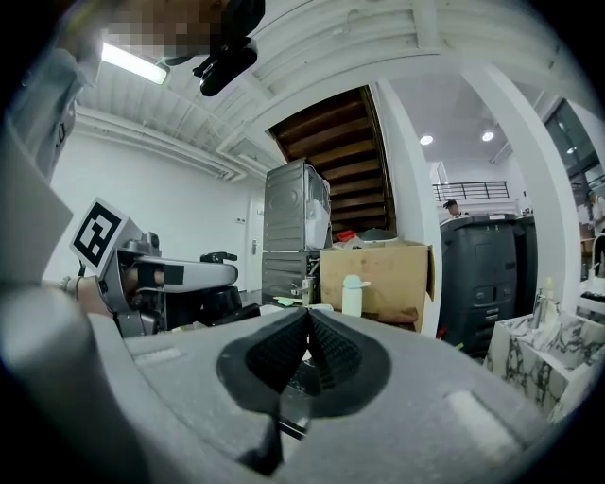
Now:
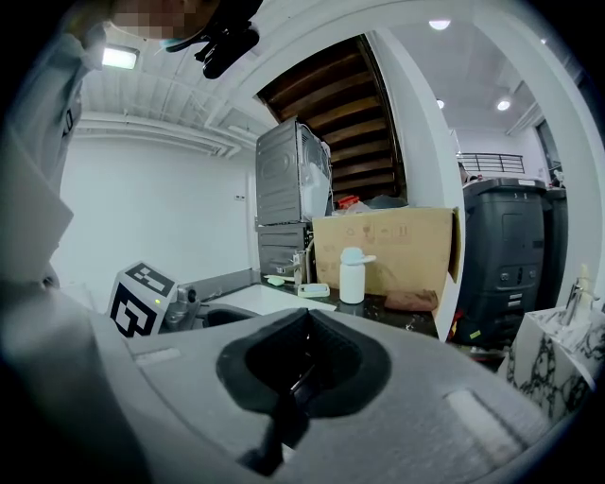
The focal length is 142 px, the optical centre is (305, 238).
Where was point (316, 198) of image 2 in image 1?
[318, 231]
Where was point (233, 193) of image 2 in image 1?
[235, 216]
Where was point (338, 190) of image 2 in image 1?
[335, 220]
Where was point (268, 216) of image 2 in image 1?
[274, 244]
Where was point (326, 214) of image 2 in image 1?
[326, 244]
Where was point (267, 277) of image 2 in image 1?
[276, 298]
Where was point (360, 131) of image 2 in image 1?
[356, 170]
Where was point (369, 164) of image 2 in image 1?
[362, 199]
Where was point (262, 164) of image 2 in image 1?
[271, 196]
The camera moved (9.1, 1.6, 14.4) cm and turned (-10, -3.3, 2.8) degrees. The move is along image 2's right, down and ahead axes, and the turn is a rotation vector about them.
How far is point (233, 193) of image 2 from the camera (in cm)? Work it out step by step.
Match in image 1: (235, 216)
Lens distortion: too large to triangulate
Depth: about 249.0 cm
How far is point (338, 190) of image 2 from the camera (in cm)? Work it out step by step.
Match in image 1: (335, 220)
Lens distortion: small
With the camera's turn undone = (335, 220) rotated by (10, 3.3, -2.8) degrees = (343, 192)
Disparity in x = 343 - 338 = 5 px, too small to triangulate
Depth: about 244.7 cm
